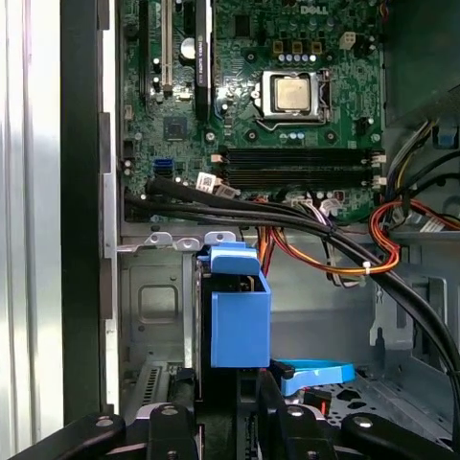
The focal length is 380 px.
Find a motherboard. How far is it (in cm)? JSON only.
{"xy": [253, 96], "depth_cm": 35.4}
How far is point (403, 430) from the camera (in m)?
0.101
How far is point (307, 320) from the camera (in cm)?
37.2
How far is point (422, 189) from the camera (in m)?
0.366
